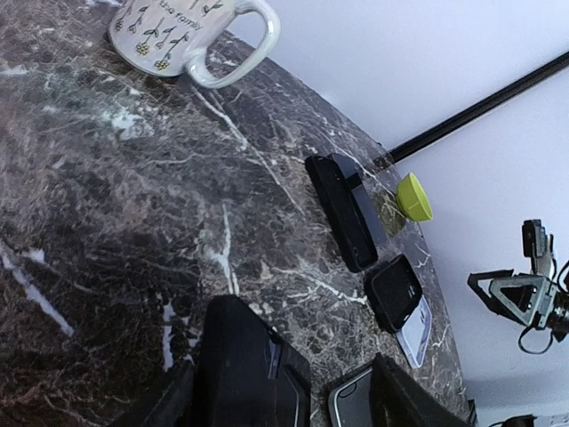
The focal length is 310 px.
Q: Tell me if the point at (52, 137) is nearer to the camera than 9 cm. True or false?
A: false
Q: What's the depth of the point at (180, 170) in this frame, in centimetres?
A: It's 21.1 cm away.
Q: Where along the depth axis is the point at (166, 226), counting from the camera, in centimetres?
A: About 18.4 cm.
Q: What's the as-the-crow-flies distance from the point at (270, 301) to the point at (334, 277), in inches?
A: Close to 4.1 in.
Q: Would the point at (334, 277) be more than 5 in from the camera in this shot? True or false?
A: true
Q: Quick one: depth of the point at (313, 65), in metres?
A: The point at (313, 65) sits about 0.511 m away.
